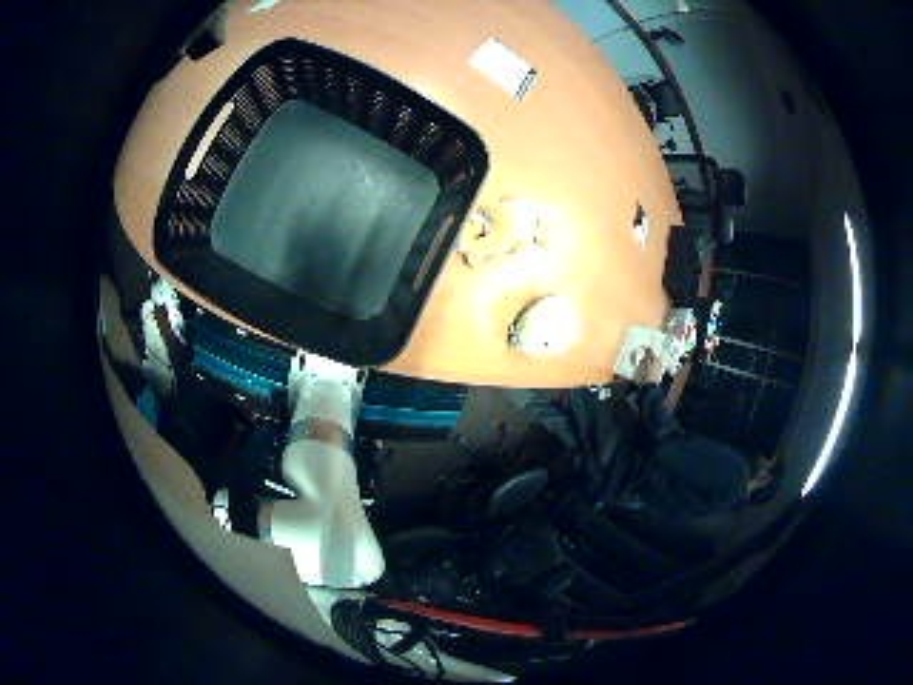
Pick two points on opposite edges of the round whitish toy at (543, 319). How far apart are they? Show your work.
Actual span: about 11.6 cm
Opposite edges: (543, 298), (543, 355)
Span in pixels = 355 - 298 = 57 px
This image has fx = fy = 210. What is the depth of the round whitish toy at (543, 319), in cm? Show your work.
Depth = focal length * actual span / span in pixels = 210 * 11.6 / 57 = 42.7 cm
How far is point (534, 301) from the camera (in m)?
0.491
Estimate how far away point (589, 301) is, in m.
0.612
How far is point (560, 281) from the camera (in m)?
0.528
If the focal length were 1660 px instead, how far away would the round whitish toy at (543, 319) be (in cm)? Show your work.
Depth = focal length * actual span / span in pixels = 1660 * 11.6 / 57 = 337.8 cm
